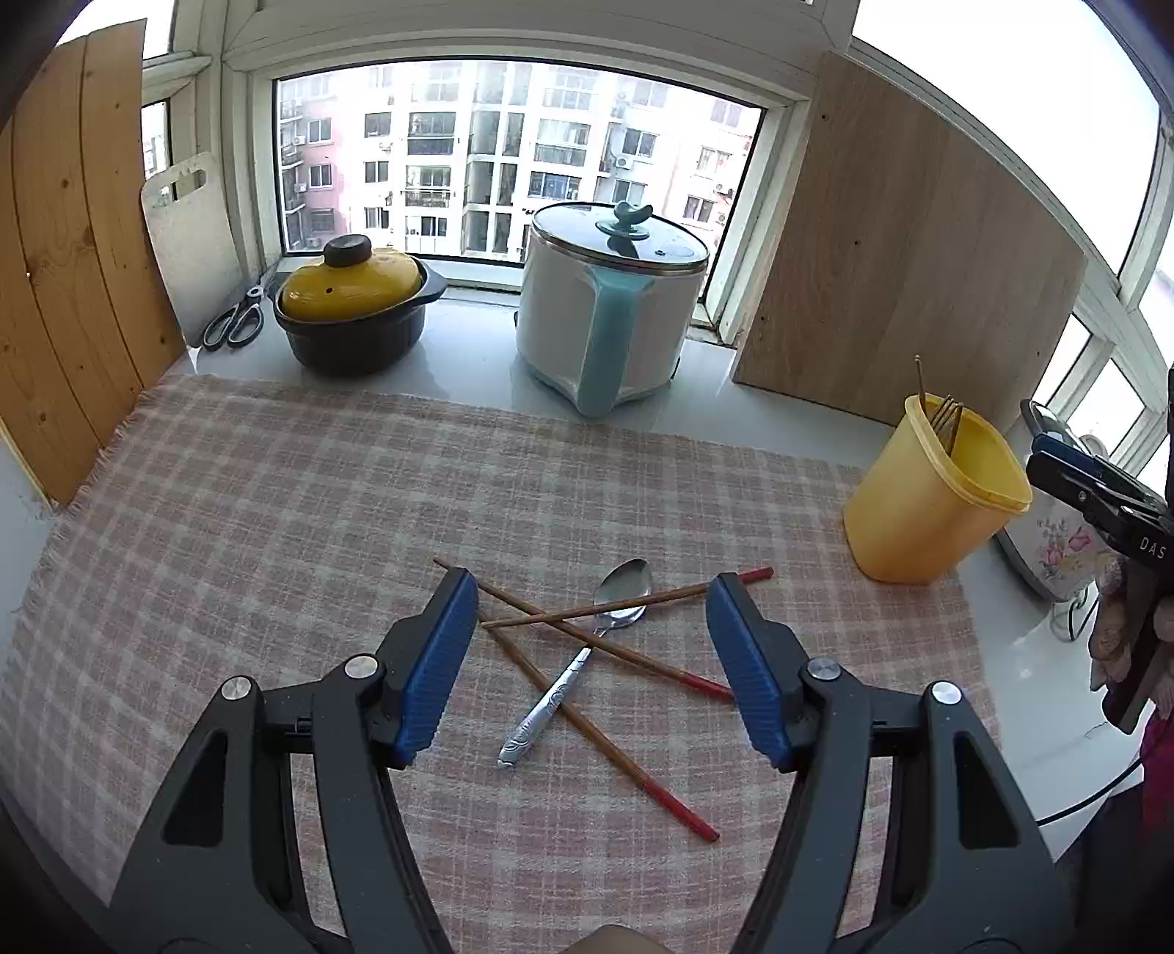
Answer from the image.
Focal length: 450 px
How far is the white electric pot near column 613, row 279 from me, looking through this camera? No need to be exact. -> 12 inches.
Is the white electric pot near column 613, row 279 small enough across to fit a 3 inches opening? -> No.
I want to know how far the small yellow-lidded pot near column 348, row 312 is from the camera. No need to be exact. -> 13 inches.
